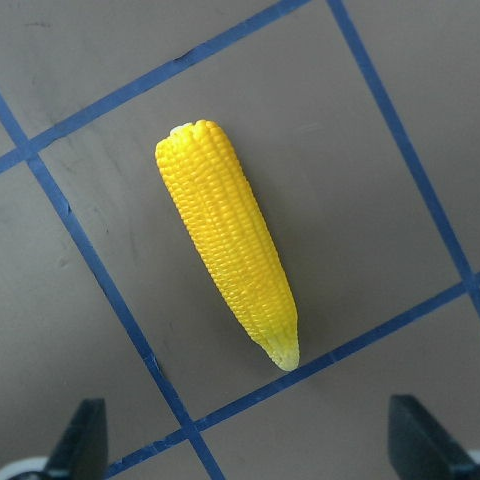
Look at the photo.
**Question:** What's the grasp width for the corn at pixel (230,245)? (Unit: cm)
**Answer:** Around 4.8 cm, I'd say.

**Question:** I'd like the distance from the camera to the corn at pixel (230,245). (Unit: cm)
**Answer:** Somewhere near 29.7 cm.

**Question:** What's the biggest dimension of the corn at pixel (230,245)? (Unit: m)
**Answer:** 0.183 m, roughly.

